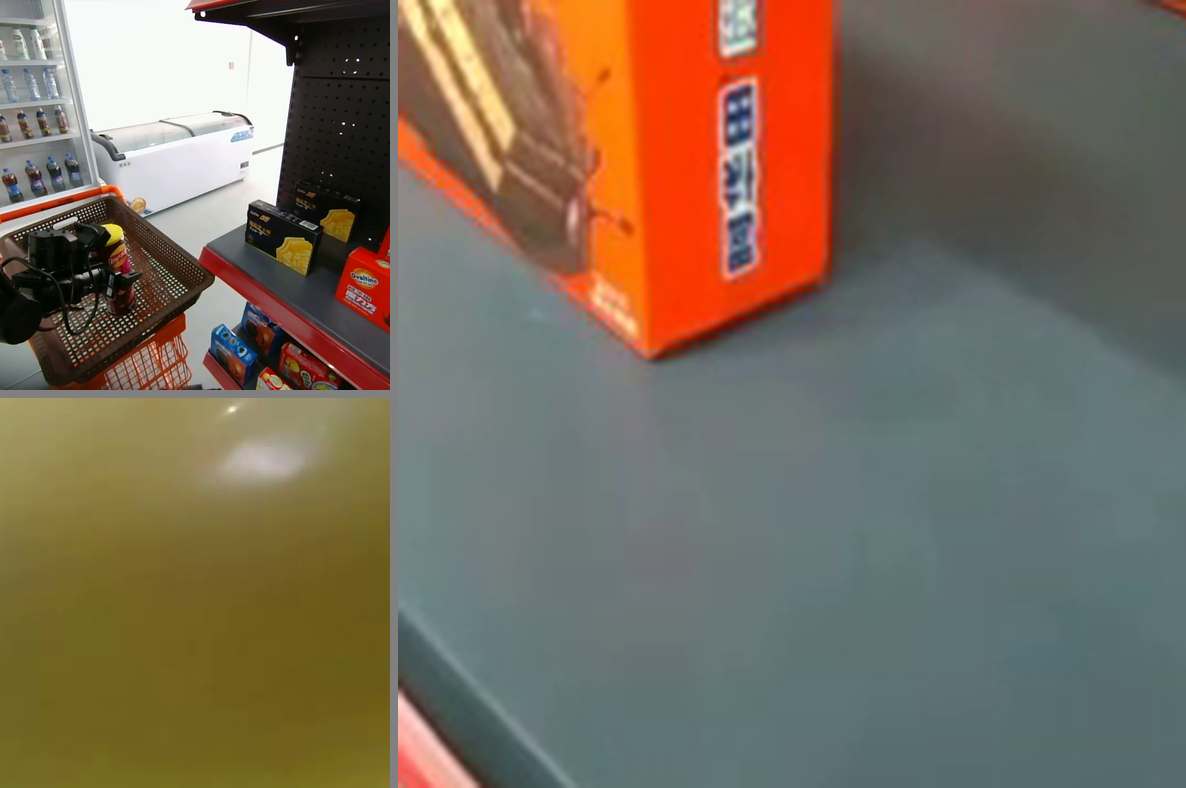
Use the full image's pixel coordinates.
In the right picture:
The distance from the surface at (981, 403) to the surface at (555, 729) is 96 mm.
The camera sees the surface at (555, 729) at a depth of 214 mm.
Seen from the camera, the surface at (981, 403) lies at a depth of 268 mm.
